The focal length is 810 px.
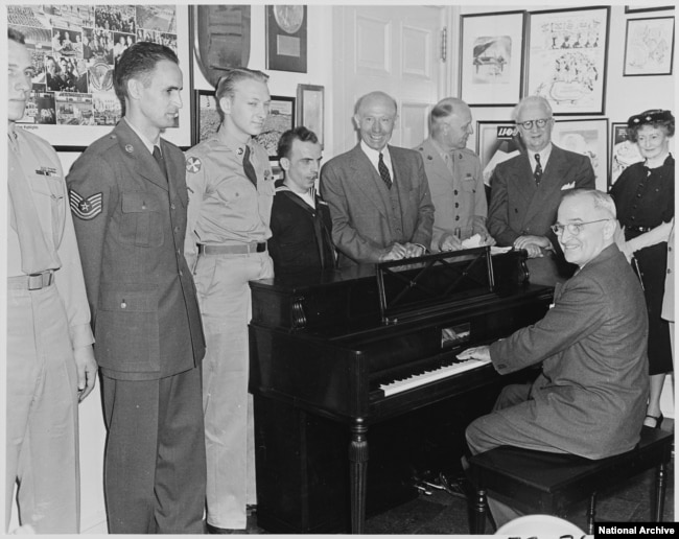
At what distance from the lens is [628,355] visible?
305 centimetres

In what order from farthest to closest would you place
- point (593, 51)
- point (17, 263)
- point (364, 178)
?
point (593, 51) → point (364, 178) → point (17, 263)

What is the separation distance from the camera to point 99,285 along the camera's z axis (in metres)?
2.90

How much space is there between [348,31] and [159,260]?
2.32 meters

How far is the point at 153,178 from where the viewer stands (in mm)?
2967

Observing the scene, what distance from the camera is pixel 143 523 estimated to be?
3.05m

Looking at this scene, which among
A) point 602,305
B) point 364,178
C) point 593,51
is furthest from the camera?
point 593,51

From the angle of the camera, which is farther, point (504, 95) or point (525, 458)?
point (504, 95)

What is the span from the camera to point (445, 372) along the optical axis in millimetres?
3330

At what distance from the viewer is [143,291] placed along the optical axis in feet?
9.62

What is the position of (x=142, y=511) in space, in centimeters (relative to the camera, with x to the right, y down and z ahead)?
(-74, 91, 304)

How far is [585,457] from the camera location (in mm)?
3029

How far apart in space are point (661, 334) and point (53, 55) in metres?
3.56

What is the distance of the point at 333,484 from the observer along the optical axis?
357 centimetres

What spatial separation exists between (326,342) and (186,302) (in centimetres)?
56

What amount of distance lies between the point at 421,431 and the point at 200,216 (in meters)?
1.53

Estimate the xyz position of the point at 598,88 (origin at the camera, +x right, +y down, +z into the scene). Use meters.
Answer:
(1.73, -1.21, 5.41)

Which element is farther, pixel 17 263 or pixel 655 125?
pixel 655 125

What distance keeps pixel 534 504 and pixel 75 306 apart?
173 centimetres

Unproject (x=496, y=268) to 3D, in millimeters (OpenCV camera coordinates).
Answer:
(779, -3, 4008)

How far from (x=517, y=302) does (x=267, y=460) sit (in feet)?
4.48

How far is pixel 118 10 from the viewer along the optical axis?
3363 millimetres

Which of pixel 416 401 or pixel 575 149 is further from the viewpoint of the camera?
pixel 575 149
